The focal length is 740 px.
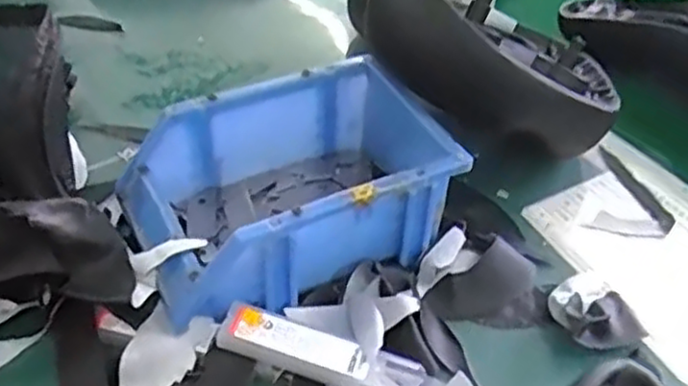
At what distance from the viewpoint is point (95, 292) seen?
1.325ft

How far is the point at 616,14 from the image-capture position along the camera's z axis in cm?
64.2

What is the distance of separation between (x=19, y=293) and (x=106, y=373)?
0.080 meters

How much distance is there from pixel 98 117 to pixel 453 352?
12.78 inches

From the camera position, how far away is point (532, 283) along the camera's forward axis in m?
0.443

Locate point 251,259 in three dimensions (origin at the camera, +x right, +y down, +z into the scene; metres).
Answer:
(-0.048, 0.035, 0.382)

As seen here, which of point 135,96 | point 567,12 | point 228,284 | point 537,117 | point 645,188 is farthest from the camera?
point 567,12

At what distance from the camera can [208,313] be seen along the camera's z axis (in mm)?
394

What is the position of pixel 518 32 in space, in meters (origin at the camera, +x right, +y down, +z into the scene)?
(0.135, -0.125, 0.571)

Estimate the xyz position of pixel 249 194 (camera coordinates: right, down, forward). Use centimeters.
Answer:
(-6.2, 0.1, 48.7)

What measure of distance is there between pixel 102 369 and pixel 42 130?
14.1cm

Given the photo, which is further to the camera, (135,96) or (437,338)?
(135,96)

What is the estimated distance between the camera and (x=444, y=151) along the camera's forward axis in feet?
1.370

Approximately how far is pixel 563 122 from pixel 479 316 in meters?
0.137

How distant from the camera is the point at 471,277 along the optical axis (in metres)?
0.437

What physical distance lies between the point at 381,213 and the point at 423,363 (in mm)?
87

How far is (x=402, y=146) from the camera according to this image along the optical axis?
475 mm

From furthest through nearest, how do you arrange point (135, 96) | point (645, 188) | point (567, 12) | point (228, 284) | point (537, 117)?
point (567, 12)
point (135, 96)
point (645, 188)
point (537, 117)
point (228, 284)

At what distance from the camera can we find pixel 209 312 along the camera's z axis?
0.395 meters

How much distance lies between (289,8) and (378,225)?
360 millimetres

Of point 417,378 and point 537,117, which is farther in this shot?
point 537,117

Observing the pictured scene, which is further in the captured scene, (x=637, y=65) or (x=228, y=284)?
(x=637, y=65)

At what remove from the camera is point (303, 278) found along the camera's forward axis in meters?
0.418
